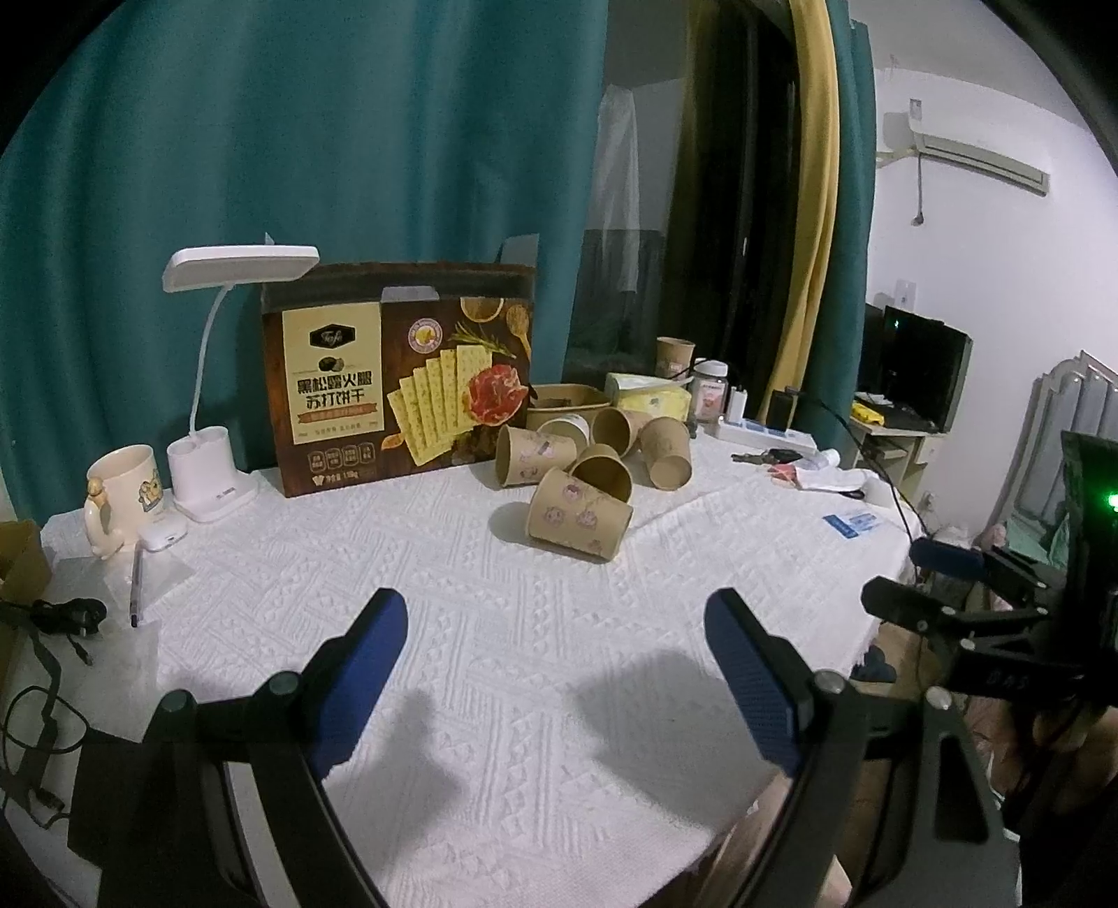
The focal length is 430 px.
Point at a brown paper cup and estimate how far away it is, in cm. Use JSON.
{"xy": [568, 512], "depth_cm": 37.6}
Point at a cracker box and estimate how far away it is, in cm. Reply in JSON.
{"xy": [397, 370], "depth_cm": 45.0}
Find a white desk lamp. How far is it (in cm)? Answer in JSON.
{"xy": [207, 483], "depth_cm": 38.0}
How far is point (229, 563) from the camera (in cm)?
31.7
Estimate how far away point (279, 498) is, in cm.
42.6
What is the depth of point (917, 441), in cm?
121.2
